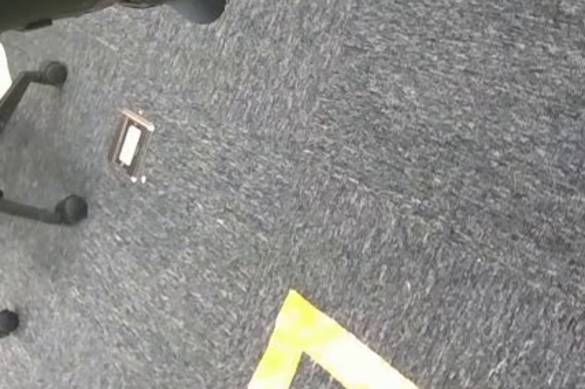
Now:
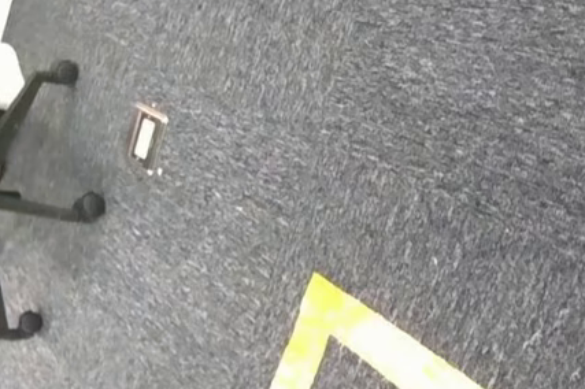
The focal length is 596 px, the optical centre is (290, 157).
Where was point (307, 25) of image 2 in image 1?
[295, 45]
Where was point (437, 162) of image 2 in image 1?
[415, 189]
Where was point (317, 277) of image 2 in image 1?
[293, 294]
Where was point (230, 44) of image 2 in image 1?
[219, 57]
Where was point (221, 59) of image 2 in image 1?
[209, 72]
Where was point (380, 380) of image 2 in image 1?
out of view
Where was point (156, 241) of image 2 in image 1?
[137, 248]
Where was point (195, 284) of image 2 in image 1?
[173, 293]
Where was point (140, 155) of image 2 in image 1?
[125, 161]
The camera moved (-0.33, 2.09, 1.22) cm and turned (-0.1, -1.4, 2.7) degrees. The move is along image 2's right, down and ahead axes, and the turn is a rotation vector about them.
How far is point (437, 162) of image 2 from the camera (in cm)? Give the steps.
Match in image 1: (415, 189)
Lens distortion: small
With the camera's turn undone = (415, 189) rotated by (0.1, 1.4, -2.7) degrees = (432, 182)
Shift in y = 182 - 162 = 20 px
Pixels from centre = 182 - 157 = 25 px
Depth = (focal length * move down - pixels from centre * move ahead) / shift = (596 * 2.09 - 25 * 1.22) / 20 = (1245.64 - 30.5) / 20 = 1215.14 / 20 = 60.8 cm
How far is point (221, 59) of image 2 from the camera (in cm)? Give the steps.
Match in image 1: (209, 72)
Lens distortion: small
With the camera's turn undone = (209, 72) rotated by (0.1, 1.4, -2.7) degrees = (220, 75)
Shift in y = 75 - 59 = 16 px
Pixels from centre = 75 - 157 = -82 px
Depth = (focal length * move down - pixels from centre * move ahead) / shift = (596 * 2.09 - (-82) * 1.22) / 16 = (1245.64 - (-100.04)) / 16 = 1345.68 / 16 = 84.1 cm
